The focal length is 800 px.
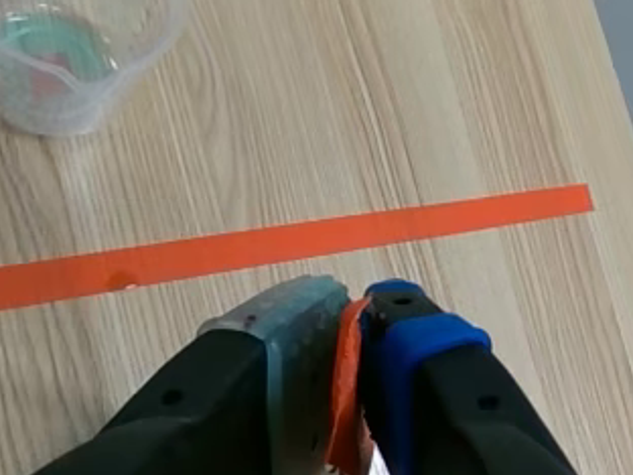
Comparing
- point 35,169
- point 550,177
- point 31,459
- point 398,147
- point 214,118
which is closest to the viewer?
point 31,459

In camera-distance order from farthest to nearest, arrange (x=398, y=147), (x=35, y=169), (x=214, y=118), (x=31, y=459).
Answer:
(x=398, y=147), (x=214, y=118), (x=35, y=169), (x=31, y=459)

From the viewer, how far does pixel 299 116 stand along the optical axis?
0.463 m

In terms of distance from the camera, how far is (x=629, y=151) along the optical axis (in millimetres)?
565

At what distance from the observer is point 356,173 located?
46.8cm

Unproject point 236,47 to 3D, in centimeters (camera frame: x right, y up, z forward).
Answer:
(-4.3, 10.5, 45.9)

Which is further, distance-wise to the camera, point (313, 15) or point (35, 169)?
point (313, 15)

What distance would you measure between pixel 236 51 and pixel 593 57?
0.275 meters

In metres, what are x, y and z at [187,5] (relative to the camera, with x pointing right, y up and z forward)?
(-0.069, 0.126, 0.456)

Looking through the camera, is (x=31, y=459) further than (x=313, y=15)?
No

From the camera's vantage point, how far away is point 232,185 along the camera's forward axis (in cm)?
43.6

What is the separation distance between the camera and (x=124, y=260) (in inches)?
15.88

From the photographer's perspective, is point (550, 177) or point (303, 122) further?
point (550, 177)

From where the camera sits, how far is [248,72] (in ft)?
1.503

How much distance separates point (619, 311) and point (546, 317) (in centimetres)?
6.4

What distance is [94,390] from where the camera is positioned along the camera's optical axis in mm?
381

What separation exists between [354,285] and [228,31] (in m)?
0.158

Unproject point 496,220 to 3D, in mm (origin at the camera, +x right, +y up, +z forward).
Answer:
(114, 11, 499)

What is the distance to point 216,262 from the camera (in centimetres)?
42.0

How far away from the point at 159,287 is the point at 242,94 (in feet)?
0.392

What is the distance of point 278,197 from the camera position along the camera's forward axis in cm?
44.4

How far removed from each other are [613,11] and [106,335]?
94.7 cm

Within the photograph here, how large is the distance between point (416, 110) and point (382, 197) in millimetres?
66
